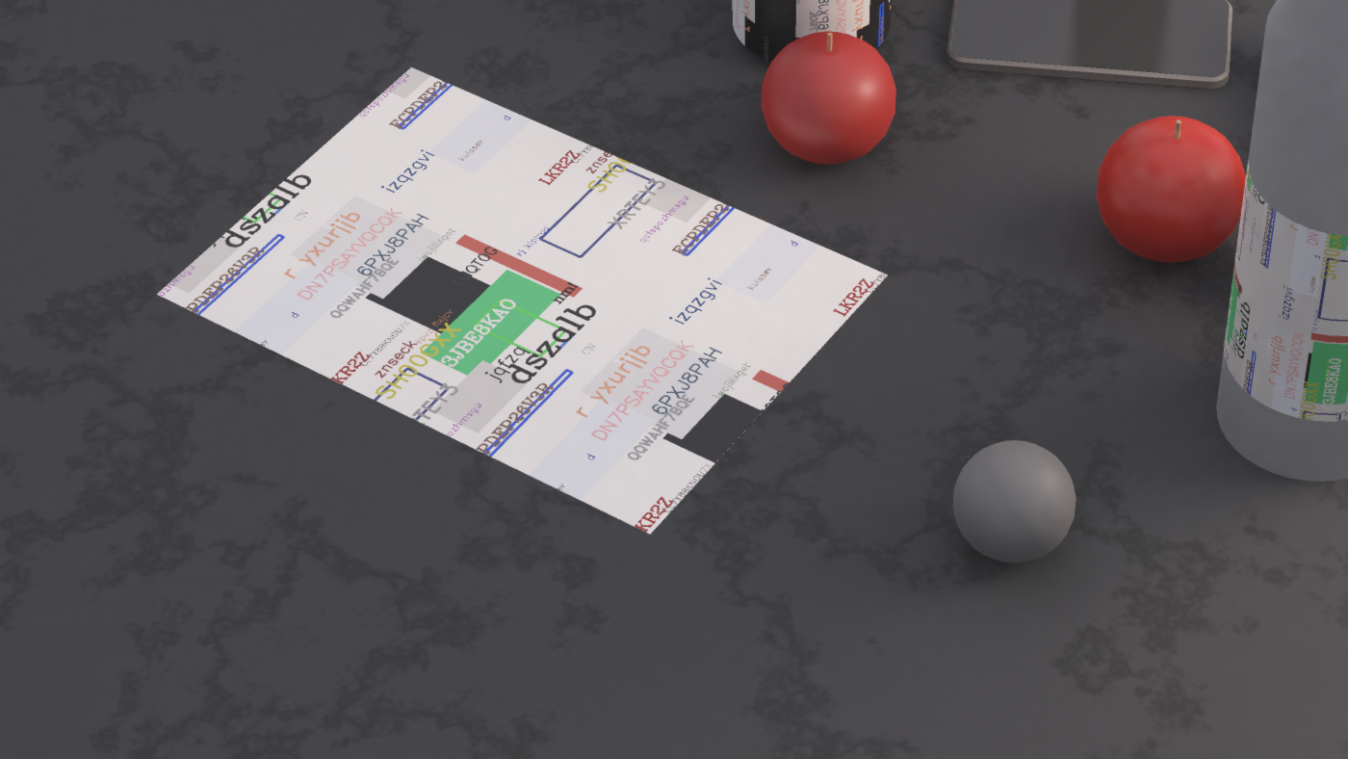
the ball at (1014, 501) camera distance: 1.59 m
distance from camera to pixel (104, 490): 1.67 m
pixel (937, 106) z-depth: 1.86 m
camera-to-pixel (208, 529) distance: 1.65 m
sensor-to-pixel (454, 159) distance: 1.84 m
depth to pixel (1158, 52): 1.88 m
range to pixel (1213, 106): 1.86 m
